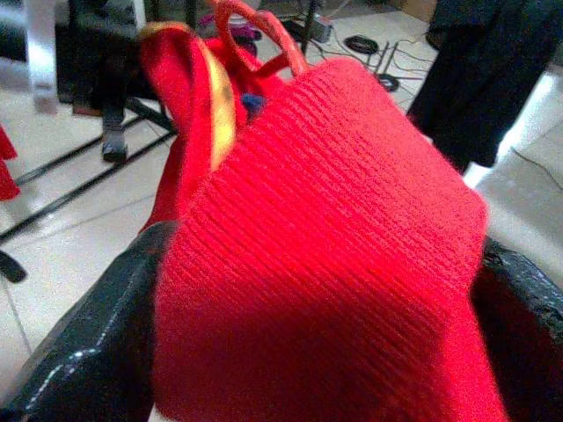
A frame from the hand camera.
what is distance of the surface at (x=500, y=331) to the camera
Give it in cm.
6.8 centimetres or so.
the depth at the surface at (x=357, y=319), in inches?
Estimated at 2.2 inches.
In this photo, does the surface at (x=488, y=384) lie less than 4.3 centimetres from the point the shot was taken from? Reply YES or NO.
NO
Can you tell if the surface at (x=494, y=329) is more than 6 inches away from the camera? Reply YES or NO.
NO
